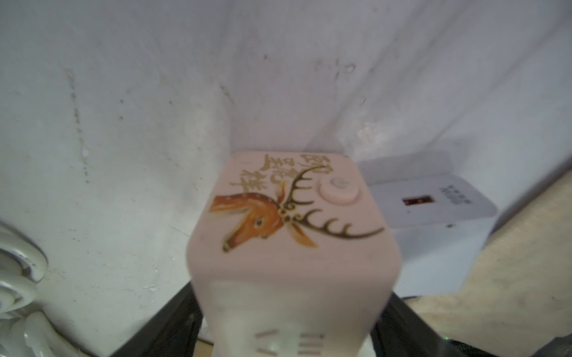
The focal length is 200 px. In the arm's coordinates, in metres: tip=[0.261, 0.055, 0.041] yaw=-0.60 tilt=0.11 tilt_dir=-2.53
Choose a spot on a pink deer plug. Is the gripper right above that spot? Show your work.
Pink deer plug: at (291, 222)
Where the gripper would land: (286, 235)
Offset right in the image ≈ 0.002 m
Offset up in the image ≈ 0.051 m
Image right, in the arm's axes = (cos(yaw), sin(yaw)) = (cos(-0.60), sin(-0.60)) = (0.825, -0.565)
Image up, in the arm's axes = (-sin(yaw), cos(yaw)) = (0.565, 0.825)
Move = offset right * image right + offset up * image up = 0.002 * (0.825, -0.565) + 0.051 * (0.565, 0.825) = (0.030, 0.041) m
Goal = tip + move = (0.261, 0.055) + (0.030, 0.041) = (0.291, 0.096) m
Length of the move = sqrt(0.030^2 + 0.041^2) = 0.051 m
Lined up (within 0.02 m)? 0.051 >= 0.02, so no
